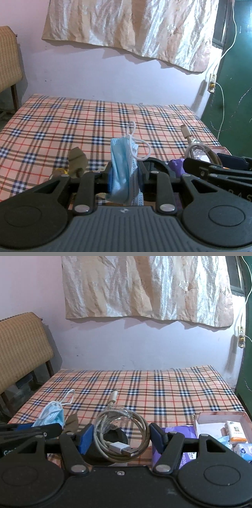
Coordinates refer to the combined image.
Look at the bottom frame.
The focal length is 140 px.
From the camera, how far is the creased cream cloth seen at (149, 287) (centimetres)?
82.1cm

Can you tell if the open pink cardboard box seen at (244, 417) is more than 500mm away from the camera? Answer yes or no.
no

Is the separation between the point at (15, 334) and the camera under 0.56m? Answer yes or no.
no

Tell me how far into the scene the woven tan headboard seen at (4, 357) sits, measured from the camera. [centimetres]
67.1cm

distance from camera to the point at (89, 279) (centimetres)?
82.6cm

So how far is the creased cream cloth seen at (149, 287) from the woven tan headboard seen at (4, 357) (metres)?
1.059m

